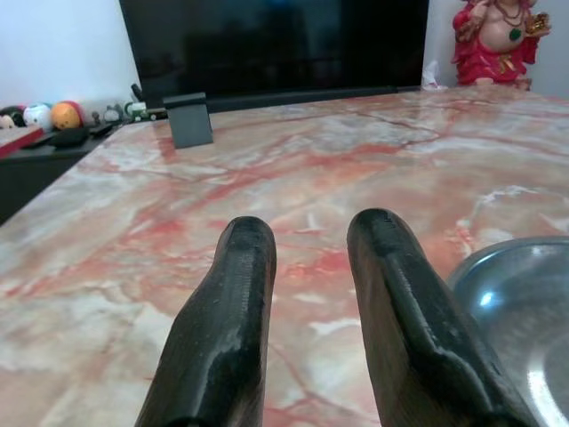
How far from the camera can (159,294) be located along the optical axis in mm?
273

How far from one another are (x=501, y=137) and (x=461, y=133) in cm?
5.3

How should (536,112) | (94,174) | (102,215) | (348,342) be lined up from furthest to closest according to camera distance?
(536,112) → (94,174) → (102,215) → (348,342)

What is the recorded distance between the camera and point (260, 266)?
77 mm

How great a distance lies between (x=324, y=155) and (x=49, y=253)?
342 mm

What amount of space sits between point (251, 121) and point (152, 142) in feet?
0.623

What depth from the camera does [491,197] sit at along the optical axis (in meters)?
0.360

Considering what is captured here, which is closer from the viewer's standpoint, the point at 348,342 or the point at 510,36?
the point at 348,342

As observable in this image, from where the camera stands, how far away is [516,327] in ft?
0.700

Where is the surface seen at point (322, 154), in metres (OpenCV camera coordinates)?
(0.047, -0.084, 0.505)

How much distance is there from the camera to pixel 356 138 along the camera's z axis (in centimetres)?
55.6

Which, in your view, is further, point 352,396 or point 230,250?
point 352,396

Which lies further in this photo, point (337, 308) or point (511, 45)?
point (511, 45)

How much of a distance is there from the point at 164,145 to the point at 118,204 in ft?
0.737

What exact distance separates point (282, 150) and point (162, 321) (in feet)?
1.125

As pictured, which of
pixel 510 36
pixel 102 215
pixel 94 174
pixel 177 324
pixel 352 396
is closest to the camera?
pixel 177 324

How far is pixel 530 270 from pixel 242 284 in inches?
8.69

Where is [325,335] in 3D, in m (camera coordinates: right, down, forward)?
(0.023, 0.076, 0.225)

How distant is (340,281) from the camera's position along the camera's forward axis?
0.268 m

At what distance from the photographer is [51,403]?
20.1 cm

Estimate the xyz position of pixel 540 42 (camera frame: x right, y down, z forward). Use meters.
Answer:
(1.010, -0.694, 1.439)

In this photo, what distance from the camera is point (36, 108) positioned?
4.630ft

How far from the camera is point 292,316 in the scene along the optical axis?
0.243m
